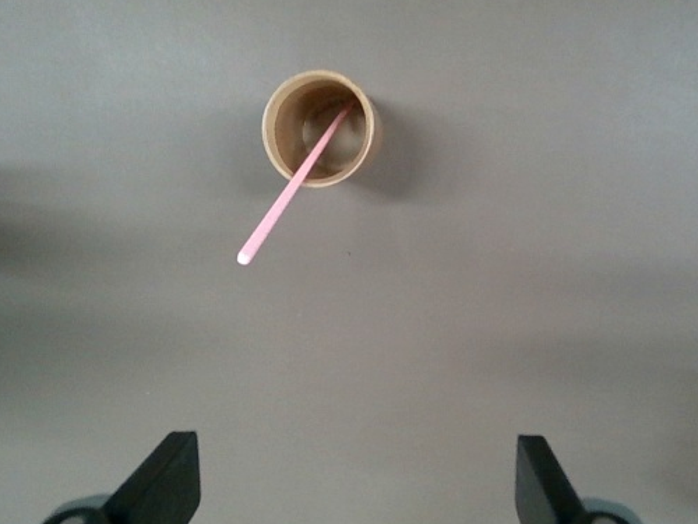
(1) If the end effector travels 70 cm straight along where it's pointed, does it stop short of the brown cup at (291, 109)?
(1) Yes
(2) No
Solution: 2
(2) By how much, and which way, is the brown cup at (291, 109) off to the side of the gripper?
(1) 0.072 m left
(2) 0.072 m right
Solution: 1
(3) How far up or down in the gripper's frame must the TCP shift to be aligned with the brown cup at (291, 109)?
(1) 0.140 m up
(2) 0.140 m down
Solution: 1
